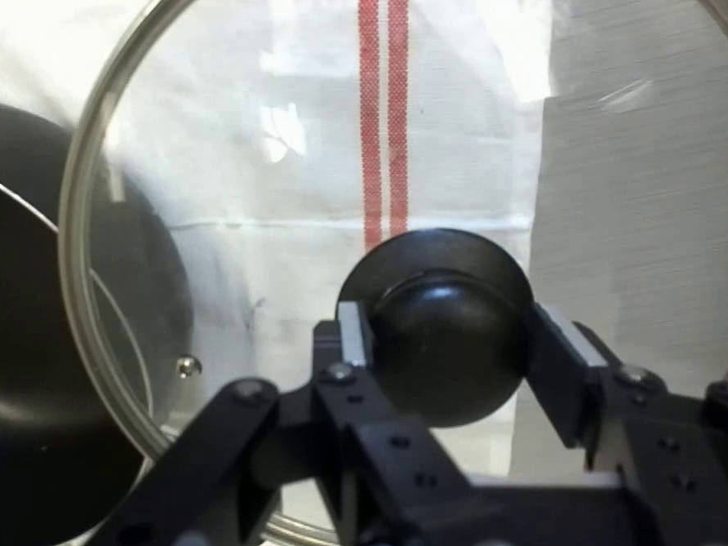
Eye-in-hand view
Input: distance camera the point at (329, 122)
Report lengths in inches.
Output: 12.8
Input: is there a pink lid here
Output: no
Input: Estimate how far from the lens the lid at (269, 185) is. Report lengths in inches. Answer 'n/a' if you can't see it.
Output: 13.4
